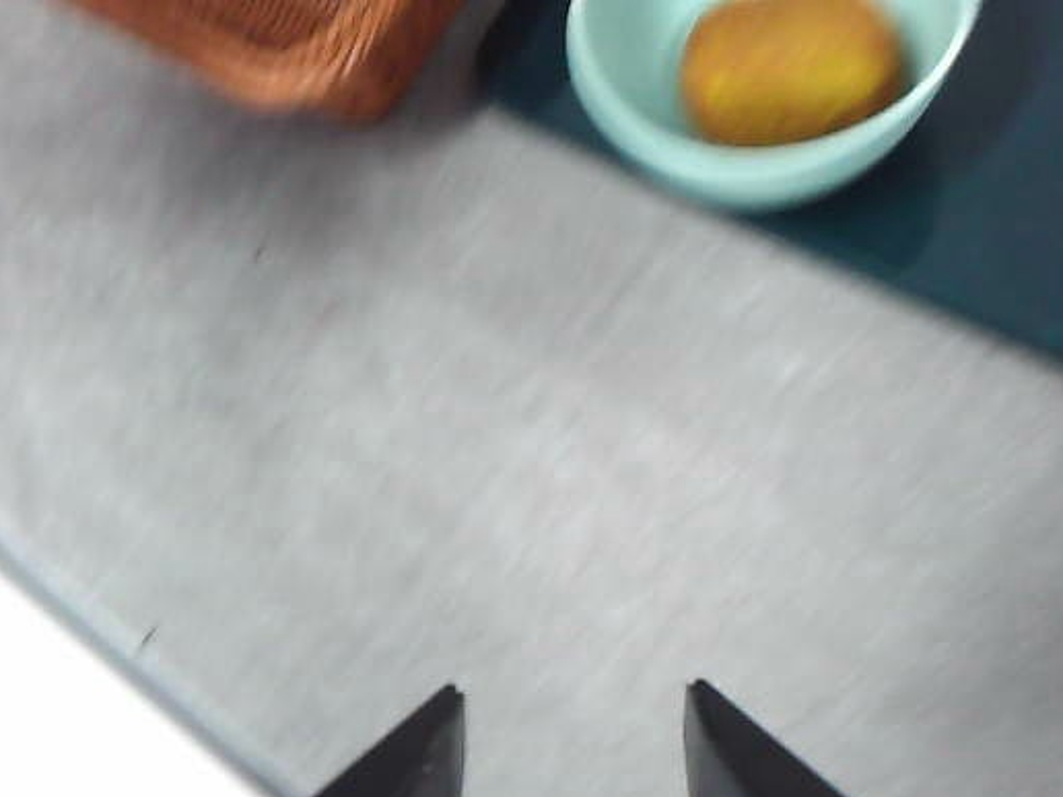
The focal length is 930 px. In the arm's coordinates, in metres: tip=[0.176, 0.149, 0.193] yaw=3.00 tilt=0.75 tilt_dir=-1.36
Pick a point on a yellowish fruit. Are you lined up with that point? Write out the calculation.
Yellowish fruit: at (790, 73)
Spot straight below the gripper: (740, 765)
Gap right in the picture ~ 0.030 m
Gap up in the picture ~ 0.201 m
Picture right, in the arm's axes = (cos(yaw), sin(yaw)) = (cos(3.00), sin(3.00)) = (-0.990, 0.141)
Picture up, in the arm's axes = (-sin(yaw), cos(yaw)) = (-0.141, -0.990)
Move = gap right * picture right + gap up * picture up = 0.030 * (-0.990, 0.141) + 0.201 * (-0.141, -0.990) = (-0.058, -0.195) m
Goal = tip + move = (0.176, 0.149) + (-0.058, -0.195) = (0.118, -0.046) m
Length of the move = sqrt((-0.058)**2 + (-0.195)**2) = 0.203 m
Lined up (within 0.02 m)? 0.203 >= 0.02, so no
